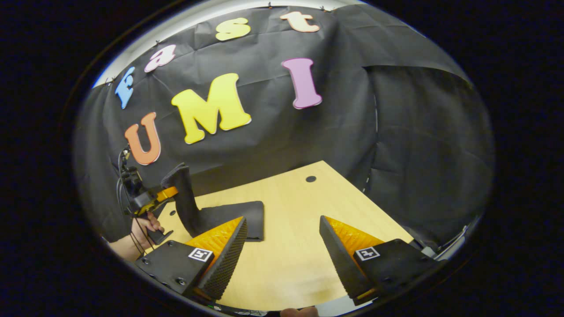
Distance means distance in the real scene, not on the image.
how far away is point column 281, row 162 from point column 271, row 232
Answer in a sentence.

The distance separating point column 271, row 232 and point column 281, row 162 is roughly 0.427 m.

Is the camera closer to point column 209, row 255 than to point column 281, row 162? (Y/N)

Y

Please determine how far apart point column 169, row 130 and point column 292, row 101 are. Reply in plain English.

Straight-line distance, point column 169, row 130 to point column 292, row 101: 0.664 m.

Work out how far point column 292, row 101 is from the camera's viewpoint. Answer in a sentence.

The z-distance from the camera to point column 292, row 101 is 0.617 m.

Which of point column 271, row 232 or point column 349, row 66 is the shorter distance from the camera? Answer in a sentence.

From the camera's viewpoint, the closer of point column 271, row 232 and point column 349, row 66 is point column 271, row 232.

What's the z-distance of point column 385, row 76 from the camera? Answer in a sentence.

Point column 385, row 76 appears at a camera distance of 0.510 m.

